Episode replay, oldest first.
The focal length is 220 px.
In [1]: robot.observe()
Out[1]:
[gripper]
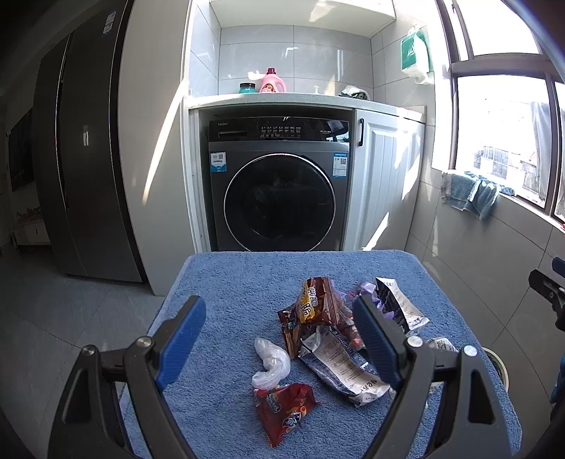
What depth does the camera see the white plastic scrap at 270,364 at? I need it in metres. 0.240 m
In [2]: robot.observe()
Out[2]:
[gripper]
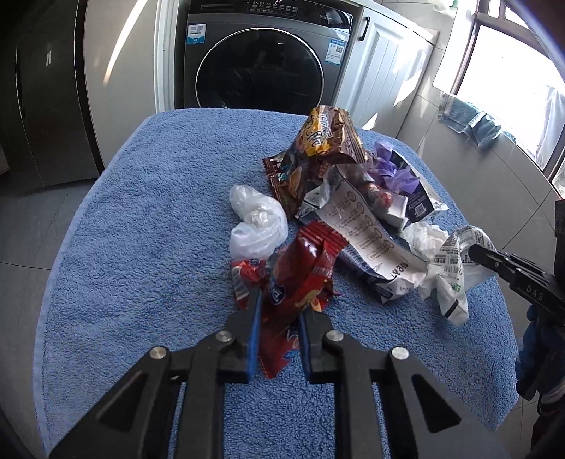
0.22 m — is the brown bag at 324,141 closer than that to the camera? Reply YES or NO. YES
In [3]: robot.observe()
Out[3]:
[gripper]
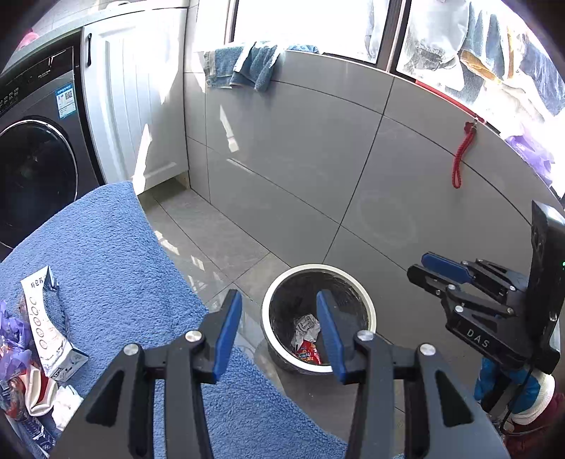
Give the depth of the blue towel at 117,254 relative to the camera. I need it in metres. 0.212 m
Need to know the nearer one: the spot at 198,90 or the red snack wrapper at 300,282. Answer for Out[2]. the red snack wrapper at 300,282
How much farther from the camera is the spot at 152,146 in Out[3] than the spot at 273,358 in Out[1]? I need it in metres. 0.490 m
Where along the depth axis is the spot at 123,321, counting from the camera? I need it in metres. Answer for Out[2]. 0.119 m
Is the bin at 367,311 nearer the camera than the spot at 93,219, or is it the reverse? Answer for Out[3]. the spot at 93,219
